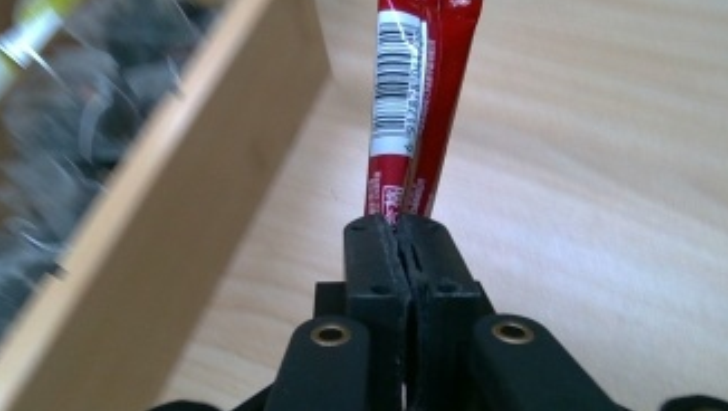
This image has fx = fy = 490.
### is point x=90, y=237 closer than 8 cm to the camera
no

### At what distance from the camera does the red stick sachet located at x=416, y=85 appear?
around 10.3 cm

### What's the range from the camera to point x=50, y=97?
around 17.8 cm

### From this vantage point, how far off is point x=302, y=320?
around 20.0 cm

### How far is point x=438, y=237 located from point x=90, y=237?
around 10.9 cm

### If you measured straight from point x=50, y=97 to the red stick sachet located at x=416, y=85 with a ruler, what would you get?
around 14.9 cm

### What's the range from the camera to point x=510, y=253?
around 20.5 cm

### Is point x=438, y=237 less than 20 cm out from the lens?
yes

